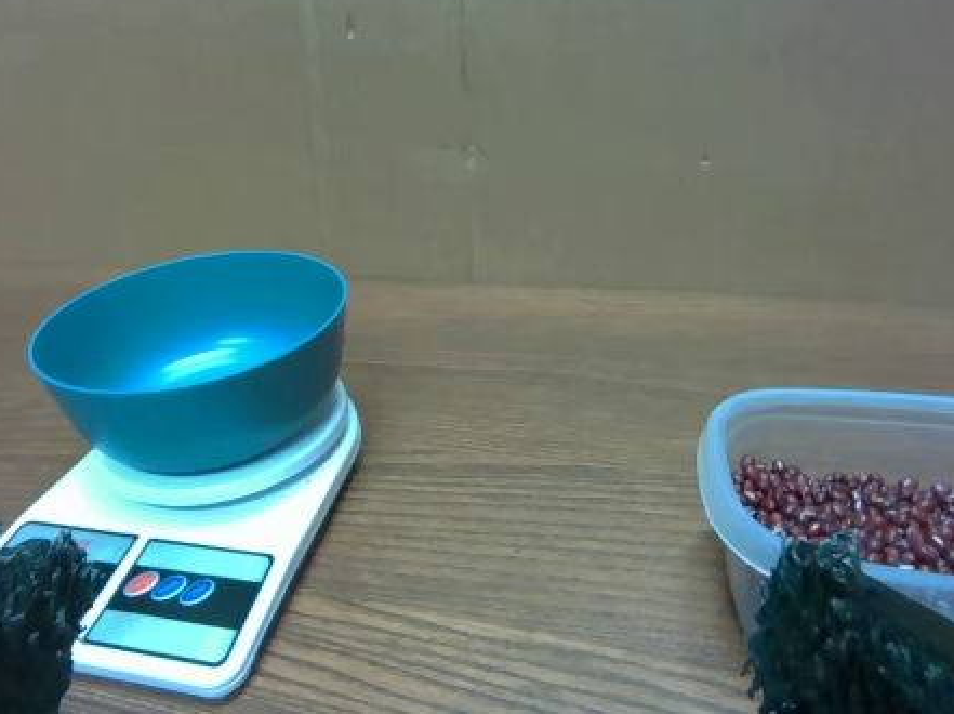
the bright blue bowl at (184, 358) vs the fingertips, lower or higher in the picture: higher
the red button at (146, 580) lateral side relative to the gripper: left
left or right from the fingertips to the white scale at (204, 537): left
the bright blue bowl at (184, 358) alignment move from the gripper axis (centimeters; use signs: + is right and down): [-16.0, 13.7]
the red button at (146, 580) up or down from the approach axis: down
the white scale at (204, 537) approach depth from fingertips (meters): 0.191
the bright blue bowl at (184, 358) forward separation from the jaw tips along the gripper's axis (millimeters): 326
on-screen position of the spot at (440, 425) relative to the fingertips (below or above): above
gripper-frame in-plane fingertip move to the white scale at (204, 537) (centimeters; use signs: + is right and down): [-11.1, 16.4]
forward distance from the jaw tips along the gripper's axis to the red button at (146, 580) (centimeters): 16.7
